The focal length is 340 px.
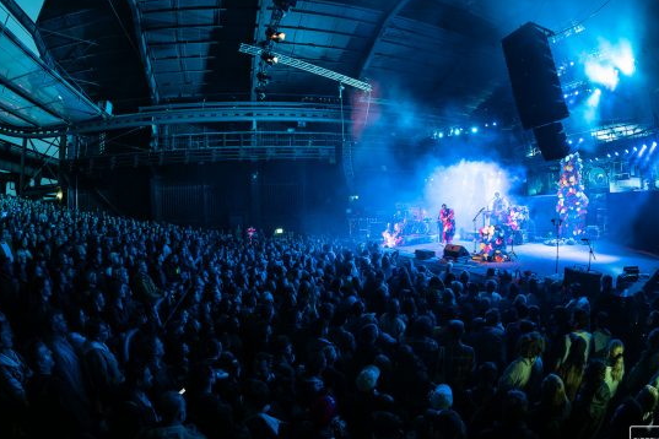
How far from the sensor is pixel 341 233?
19121 mm

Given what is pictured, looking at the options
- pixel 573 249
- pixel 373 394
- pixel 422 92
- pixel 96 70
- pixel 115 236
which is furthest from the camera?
pixel 422 92

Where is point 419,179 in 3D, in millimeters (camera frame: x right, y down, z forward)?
(5259, -2351, 20074)

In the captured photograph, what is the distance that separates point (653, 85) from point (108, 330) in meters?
16.1

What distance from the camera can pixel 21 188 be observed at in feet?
72.5

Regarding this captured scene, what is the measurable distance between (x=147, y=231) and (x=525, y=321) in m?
11.6

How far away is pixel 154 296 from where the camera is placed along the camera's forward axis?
565 cm

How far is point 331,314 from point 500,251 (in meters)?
8.80

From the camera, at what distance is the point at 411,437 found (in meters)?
2.36

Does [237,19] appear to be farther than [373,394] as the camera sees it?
Yes

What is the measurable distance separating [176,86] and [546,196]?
19.3 m

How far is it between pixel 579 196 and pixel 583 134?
10.3 feet

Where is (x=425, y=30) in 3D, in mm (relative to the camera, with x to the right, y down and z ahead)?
(4223, -8372, 14988)

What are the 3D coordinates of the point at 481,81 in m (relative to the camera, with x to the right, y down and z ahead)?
(8.36, -7.59, 18.69)

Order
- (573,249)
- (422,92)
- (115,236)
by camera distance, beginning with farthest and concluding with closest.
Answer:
(422,92) > (573,249) > (115,236)

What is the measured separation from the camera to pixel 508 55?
7.91m

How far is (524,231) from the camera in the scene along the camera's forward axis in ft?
49.9

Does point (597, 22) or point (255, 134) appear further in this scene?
point (255, 134)

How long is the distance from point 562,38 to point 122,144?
22.0 m

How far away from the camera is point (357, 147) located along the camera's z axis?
766 inches

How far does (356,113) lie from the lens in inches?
755

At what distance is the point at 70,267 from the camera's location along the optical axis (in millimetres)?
6190

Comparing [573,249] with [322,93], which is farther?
[322,93]
